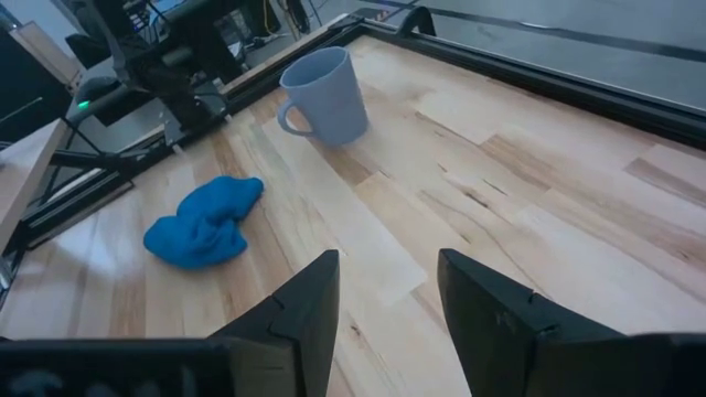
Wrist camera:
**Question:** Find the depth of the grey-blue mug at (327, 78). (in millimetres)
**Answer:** Roughly 400 mm

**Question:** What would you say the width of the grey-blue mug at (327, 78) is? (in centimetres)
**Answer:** Roughly 10.0 cm

